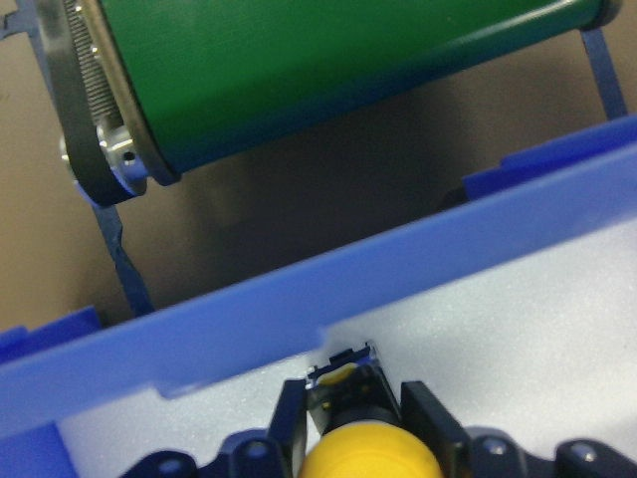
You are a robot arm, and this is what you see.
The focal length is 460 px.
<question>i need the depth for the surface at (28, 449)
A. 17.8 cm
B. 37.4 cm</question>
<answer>A.</answer>
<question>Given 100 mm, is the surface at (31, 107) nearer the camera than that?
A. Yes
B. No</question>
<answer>B.</answer>
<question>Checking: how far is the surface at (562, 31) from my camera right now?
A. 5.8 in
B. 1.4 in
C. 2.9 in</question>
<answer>A.</answer>
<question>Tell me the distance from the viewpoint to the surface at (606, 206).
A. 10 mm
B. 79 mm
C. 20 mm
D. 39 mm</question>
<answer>B.</answer>
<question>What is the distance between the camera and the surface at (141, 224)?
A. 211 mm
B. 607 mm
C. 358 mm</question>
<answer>A.</answer>
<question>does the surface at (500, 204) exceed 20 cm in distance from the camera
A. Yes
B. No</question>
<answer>B.</answer>
